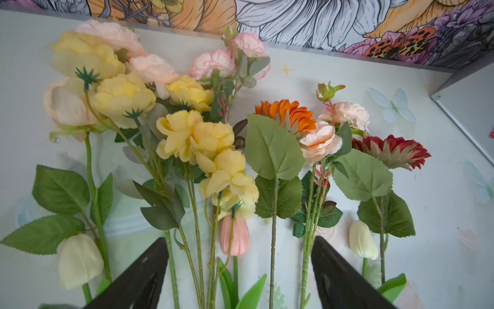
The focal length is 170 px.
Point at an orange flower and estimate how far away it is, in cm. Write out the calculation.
Pixel: (294, 117)
Edges: (265, 101), (314, 129)
Size in pixels = √((314 - 265)² + (129 - 101)²) = 56 px
True size ≈ 7.4 cm
Depth = focal length × true size / size in pixels = 170 × 7.4 / 56 = 22.5 cm
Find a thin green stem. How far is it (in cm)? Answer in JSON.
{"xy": [276, 180], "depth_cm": 22.6}
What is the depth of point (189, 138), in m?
0.20
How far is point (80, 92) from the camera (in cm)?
18.5
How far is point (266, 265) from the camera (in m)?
0.22
